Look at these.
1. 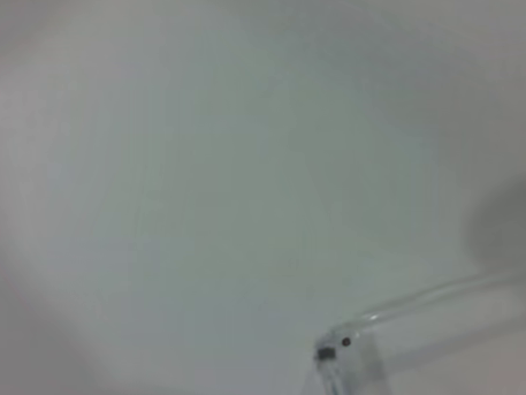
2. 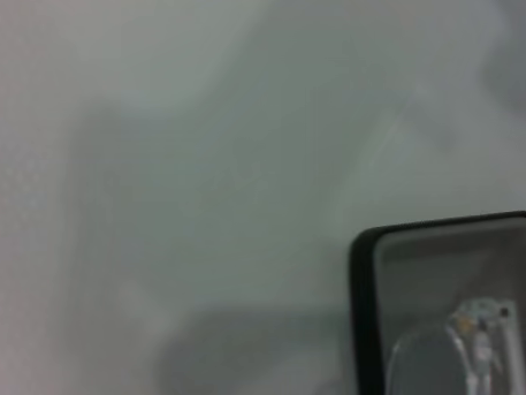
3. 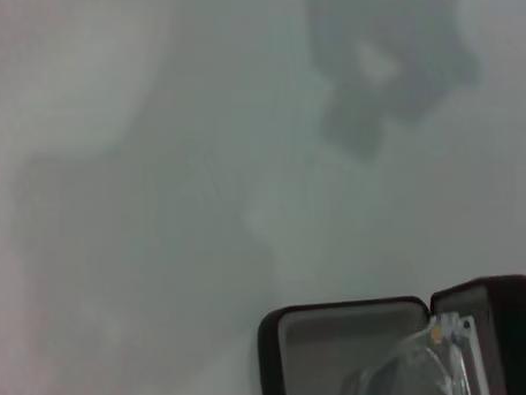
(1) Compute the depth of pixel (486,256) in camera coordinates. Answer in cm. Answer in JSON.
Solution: {"estimate_cm": 29.4}
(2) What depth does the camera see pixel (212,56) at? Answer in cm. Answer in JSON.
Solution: {"estimate_cm": 26.1}
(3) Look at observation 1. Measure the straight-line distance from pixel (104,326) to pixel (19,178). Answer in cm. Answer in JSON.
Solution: {"estimate_cm": 5.4}
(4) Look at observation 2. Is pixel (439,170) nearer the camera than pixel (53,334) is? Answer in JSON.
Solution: {"estimate": false}
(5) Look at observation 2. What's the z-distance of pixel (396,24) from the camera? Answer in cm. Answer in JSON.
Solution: {"estimate_cm": 22.6}
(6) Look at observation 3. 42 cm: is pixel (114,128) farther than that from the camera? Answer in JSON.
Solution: {"estimate": false}
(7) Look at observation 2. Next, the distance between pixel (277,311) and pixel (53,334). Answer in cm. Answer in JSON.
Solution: {"estimate_cm": 6.3}
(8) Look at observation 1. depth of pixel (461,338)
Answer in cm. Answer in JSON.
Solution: {"estimate_cm": 22.0}
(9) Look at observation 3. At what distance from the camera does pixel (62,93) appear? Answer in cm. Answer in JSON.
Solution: {"estimate_cm": 23.0}
